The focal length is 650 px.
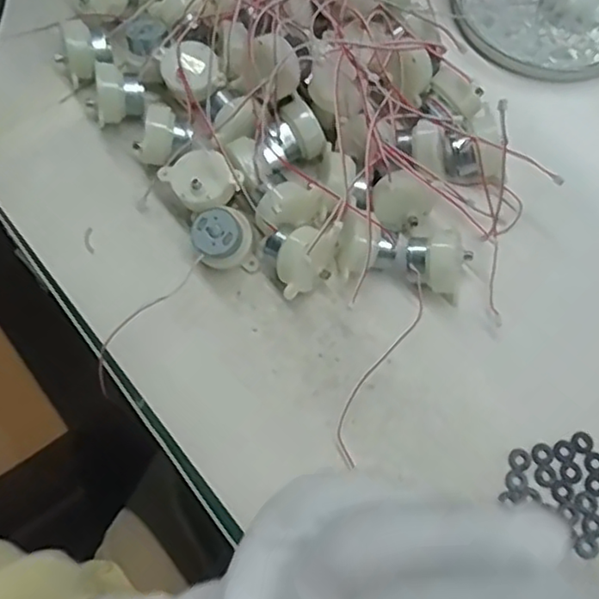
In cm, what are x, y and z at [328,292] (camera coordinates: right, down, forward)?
(1.6, -0.4, 34.4)

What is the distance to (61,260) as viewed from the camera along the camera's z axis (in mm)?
358

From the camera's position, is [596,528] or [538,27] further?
[538,27]

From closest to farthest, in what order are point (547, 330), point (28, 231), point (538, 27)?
point (547, 330), point (28, 231), point (538, 27)

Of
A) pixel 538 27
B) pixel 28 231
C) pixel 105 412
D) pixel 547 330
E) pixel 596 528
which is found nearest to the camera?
pixel 596 528

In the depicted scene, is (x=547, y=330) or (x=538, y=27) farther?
(x=538, y=27)

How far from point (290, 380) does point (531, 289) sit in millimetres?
137

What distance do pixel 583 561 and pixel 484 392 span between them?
8.8 cm

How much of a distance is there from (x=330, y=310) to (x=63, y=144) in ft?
0.603

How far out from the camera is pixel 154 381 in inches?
12.82

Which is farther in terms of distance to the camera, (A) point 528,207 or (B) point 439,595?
(A) point 528,207

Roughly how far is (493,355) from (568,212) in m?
0.098

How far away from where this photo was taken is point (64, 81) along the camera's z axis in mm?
396

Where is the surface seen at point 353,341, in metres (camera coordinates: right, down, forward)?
(0.028, 0.022, 0.332)

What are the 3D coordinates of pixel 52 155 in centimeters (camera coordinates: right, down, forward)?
(-13.9, -8.2, 38.1)

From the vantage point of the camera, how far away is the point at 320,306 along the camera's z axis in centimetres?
34.1

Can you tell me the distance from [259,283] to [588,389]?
0.177m

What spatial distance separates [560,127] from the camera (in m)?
0.375

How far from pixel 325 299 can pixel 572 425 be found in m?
0.139

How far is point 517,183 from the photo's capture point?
1.186 feet

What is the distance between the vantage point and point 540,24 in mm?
406

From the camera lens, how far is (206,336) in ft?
1.083

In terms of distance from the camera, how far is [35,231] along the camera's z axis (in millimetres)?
365
